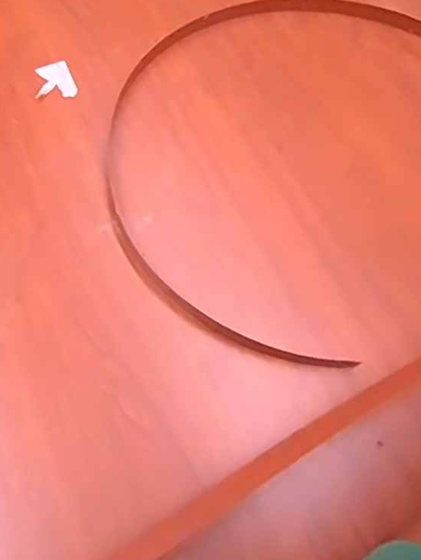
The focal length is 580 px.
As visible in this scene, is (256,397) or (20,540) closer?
(20,540)

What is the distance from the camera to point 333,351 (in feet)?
1.700

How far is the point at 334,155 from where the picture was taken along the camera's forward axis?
59.3 centimetres

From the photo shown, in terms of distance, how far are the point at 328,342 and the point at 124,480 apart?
20.6cm

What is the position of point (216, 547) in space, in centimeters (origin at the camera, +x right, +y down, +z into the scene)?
(0.2, 19.5, 45.3)

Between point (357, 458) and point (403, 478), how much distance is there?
0.112ft

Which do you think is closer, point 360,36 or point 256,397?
point 256,397

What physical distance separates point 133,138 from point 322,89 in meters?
0.213

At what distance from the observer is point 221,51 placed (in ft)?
2.059

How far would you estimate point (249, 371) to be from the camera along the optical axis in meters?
0.508

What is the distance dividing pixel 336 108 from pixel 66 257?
324 millimetres

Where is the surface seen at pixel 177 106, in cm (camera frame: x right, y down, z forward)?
(-3.5, -18.4, 59.2)

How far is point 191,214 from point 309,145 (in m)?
0.145

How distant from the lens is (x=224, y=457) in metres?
0.472

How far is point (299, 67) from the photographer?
2.071 feet

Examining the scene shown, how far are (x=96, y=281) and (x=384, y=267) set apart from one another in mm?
264

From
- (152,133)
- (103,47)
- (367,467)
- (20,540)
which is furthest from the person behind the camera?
(103,47)

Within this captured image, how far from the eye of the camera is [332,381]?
510 mm

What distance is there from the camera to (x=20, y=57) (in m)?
0.614

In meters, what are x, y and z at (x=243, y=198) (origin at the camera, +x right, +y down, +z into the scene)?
(0.031, -0.082, 0.569)

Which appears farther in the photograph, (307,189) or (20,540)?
(307,189)

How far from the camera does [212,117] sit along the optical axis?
1.952 ft

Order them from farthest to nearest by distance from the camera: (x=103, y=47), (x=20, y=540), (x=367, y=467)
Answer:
(x=103, y=47), (x=367, y=467), (x=20, y=540)
